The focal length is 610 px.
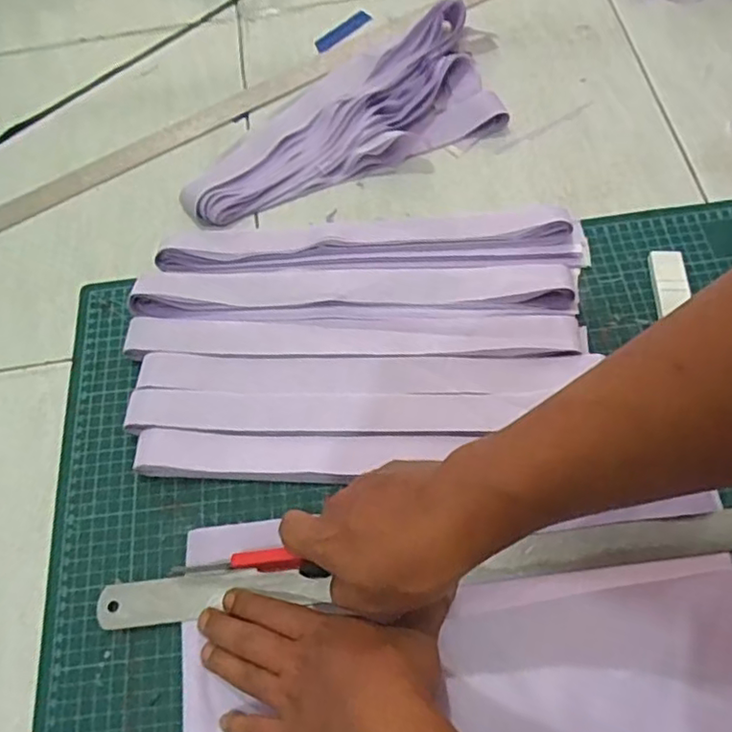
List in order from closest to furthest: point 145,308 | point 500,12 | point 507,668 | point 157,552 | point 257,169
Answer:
1. point 507,668
2. point 157,552
3. point 145,308
4. point 257,169
5. point 500,12

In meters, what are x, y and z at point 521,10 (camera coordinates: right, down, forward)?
(0.166, -0.378, 0.656)

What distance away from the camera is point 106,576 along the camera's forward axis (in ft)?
1.401

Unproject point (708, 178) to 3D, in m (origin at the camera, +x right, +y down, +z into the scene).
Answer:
(0.312, -0.170, 0.553)

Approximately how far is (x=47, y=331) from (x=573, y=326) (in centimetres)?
43.5

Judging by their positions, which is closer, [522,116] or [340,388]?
[340,388]

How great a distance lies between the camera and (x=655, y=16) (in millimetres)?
643

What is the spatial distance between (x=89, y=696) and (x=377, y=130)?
1.653 feet

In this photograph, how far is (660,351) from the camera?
250 millimetres

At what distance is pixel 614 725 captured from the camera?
1.167ft

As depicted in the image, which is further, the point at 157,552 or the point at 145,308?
the point at 145,308

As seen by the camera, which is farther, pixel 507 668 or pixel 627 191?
pixel 627 191

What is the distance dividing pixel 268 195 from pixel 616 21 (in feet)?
1.364

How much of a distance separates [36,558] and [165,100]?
45.1cm

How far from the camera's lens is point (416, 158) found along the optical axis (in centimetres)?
57.1

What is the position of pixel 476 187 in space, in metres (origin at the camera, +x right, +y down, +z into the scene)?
(0.101, -0.162, 0.557)

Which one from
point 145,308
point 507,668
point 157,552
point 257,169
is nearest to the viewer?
point 507,668

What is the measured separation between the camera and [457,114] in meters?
0.586

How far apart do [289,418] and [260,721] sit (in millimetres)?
201

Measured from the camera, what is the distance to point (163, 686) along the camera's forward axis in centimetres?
39.4

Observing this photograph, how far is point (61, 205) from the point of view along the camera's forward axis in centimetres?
57.8

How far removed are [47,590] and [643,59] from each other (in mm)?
719

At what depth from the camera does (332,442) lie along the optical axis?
1.477ft
